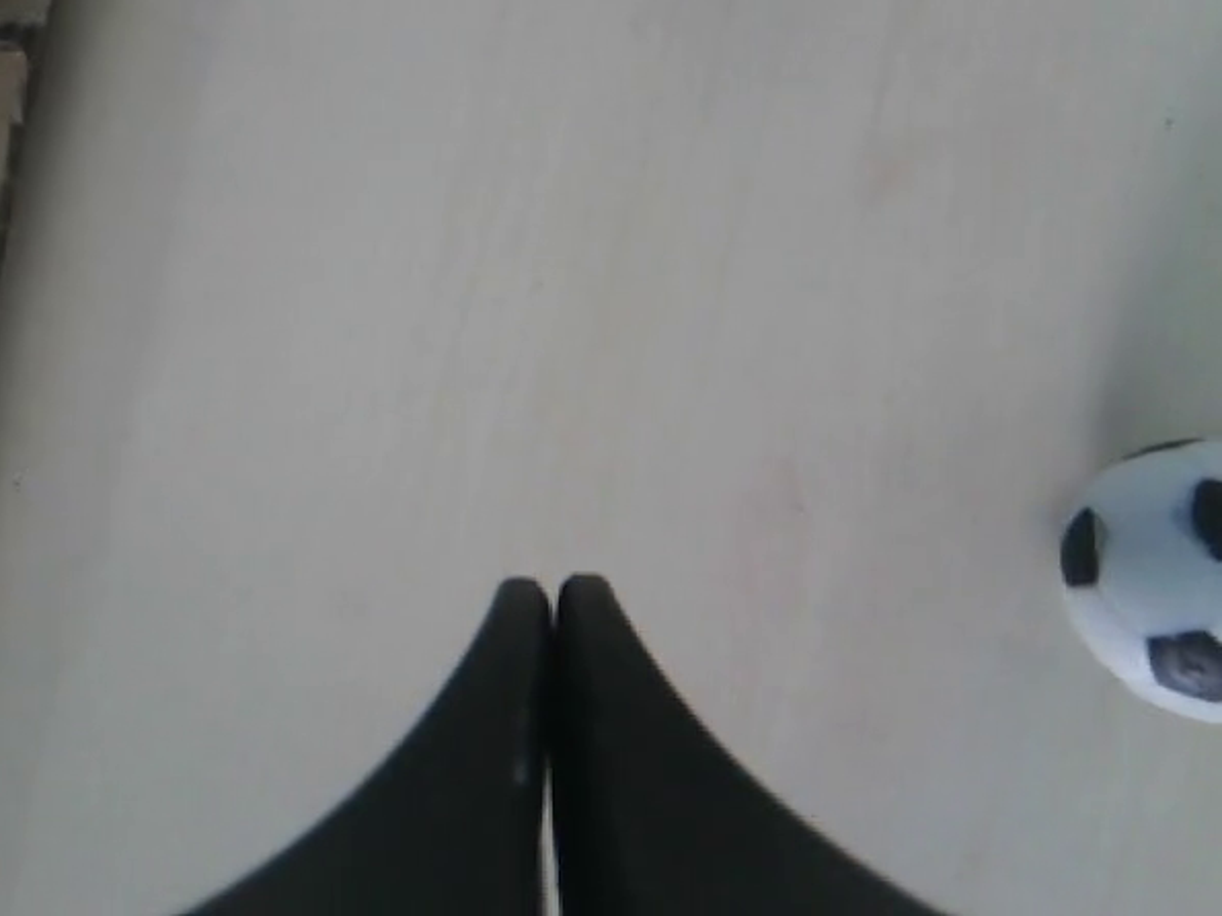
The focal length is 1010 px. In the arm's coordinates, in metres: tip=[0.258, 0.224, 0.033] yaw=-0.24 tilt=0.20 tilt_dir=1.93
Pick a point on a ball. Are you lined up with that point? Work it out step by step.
Ball: at (1142, 537)
Spot straight below the gripper: (583, 539)
Error right in the picture ≈ 0.069 m
Error up in the picture ≈ 0.014 m
Picture right, in the arm's axes = (cos(yaw), sin(yaw)) = (cos(-0.24), sin(-0.24)) = (0.971, -0.238)
Picture up, in the arm's axes = (-sin(yaw), cos(yaw)) = (0.238, 0.971)
Move = error right × picture right + error up × picture up = 0.069 × (0.971, -0.238) + 0.014 × (0.238, 0.971) = (0.070, -0.003) m
New position = tip + move = (0.258, 0.224) + (0.070, -0.003) = (0.328, 0.221) m
Distance to move = √(0.070² + (-0.003)²) = 0.070 m
Lined up (within 0.02 m)? 0.070 ≥ 0.02, so no
